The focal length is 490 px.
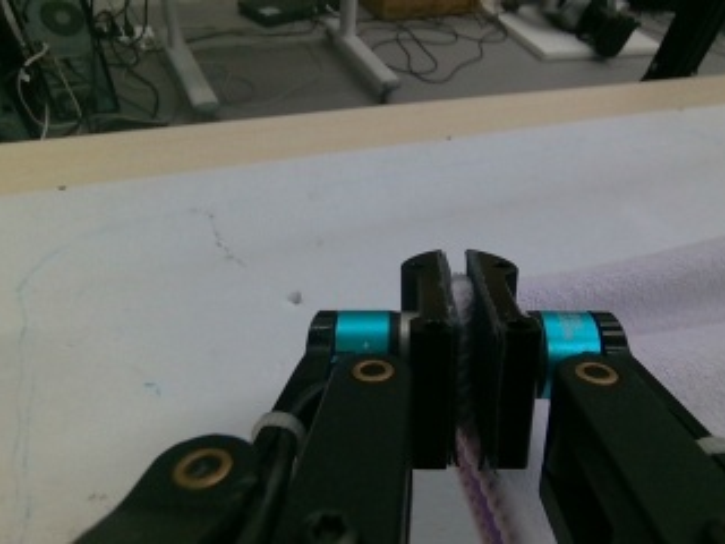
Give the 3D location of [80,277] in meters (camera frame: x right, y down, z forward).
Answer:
(-0.107, 0.002, 0.197)

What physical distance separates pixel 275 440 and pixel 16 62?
149.8 centimetres

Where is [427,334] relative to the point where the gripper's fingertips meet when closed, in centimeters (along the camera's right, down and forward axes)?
(-0.9, 0.3, -3.4)

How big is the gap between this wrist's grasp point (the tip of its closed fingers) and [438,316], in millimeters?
31

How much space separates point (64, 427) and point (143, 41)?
1.835 meters

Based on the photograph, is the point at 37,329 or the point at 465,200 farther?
the point at 465,200

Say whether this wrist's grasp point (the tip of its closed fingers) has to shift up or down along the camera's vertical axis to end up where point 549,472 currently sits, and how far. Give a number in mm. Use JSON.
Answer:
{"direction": "down", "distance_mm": 23}

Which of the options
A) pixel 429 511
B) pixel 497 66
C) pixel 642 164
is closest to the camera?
pixel 429 511

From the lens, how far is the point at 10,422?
15.7 cm

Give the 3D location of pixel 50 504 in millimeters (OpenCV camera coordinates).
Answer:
(-85, 64, 142)

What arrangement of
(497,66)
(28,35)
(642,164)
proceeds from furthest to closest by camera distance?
(497,66) → (28,35) → (642,164)

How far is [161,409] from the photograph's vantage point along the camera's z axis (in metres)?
0.163

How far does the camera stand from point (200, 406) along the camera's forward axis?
6.45 inches

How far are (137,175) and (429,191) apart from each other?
5.56 inches

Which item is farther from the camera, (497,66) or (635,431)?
(497,66)

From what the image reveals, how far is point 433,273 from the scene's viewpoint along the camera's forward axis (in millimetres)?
97

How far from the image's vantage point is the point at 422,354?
7.9 cm

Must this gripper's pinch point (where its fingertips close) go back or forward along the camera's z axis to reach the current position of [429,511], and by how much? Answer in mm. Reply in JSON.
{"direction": "forward", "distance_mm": 33}

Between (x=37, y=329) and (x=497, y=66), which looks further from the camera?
(x=497, y=66)

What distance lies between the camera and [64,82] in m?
1.301

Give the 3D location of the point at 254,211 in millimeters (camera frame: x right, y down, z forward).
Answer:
(-49, -28, 230)

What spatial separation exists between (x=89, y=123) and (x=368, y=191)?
4.555ft

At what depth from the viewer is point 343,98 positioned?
1.577 metres

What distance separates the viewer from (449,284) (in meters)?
0.095

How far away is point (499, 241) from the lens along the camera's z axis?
0.755 ft

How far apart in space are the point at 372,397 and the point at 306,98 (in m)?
1.599

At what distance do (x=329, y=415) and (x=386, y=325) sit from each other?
26 millimetres
